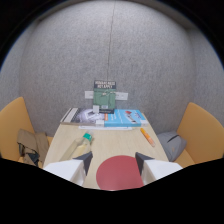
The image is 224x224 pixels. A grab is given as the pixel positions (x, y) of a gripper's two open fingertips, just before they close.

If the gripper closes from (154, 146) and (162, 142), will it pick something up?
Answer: No

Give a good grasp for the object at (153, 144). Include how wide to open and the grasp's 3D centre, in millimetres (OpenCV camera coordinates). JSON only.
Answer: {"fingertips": [[141, 138], [150, 135]], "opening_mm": 60, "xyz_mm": [172, 122, 404]}

